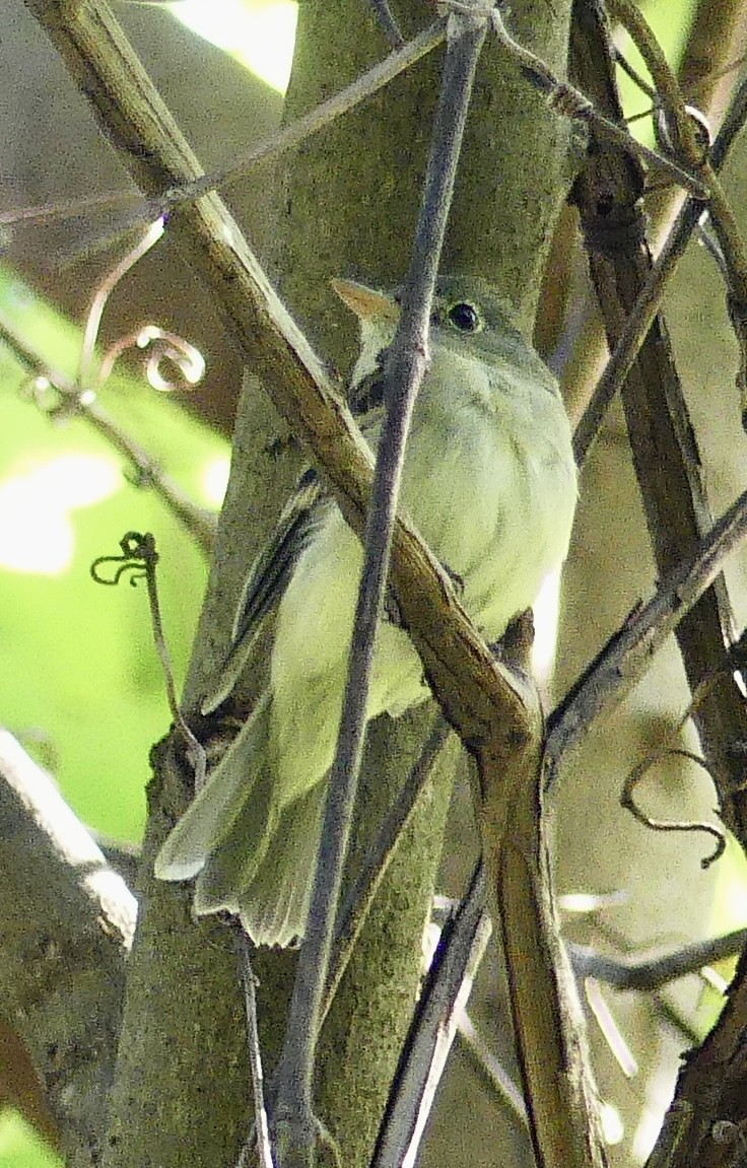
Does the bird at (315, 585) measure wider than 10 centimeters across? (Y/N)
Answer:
N
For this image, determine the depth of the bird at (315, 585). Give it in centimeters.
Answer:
44.2 centimeters
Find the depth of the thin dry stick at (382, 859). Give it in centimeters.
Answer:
38.6 centimeters
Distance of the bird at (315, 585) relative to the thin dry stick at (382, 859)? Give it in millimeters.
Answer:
76 millimeters
